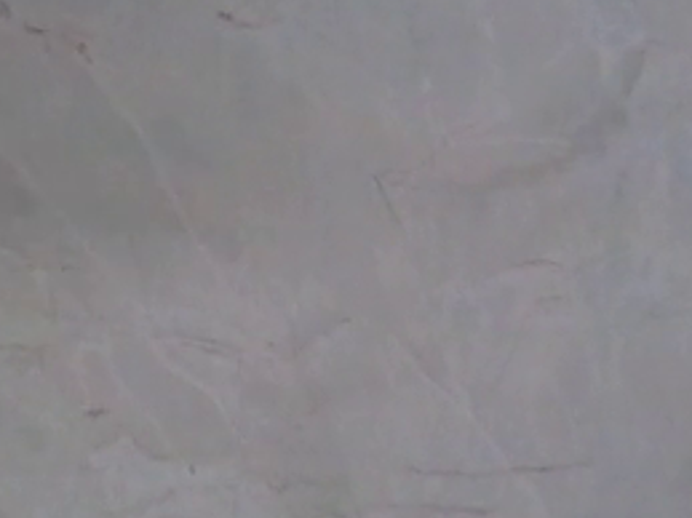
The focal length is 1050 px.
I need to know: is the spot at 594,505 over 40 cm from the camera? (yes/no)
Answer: no
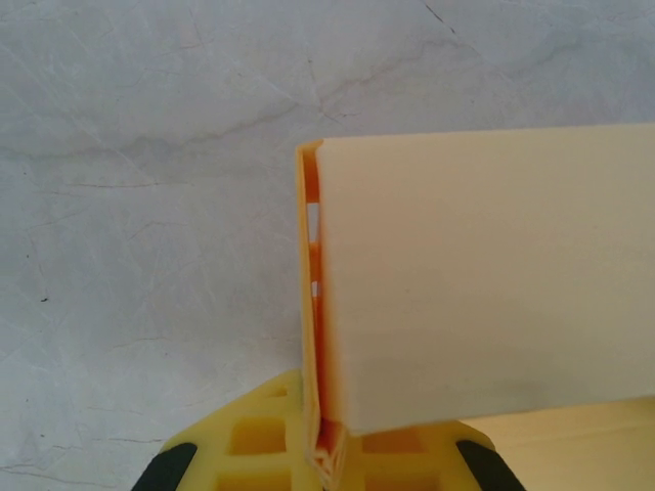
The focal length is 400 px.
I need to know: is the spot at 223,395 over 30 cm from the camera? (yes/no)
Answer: no
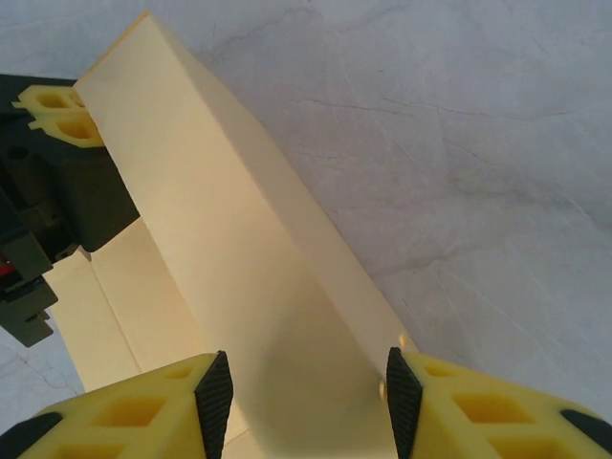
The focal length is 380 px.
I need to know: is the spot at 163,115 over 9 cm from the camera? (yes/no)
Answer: yes
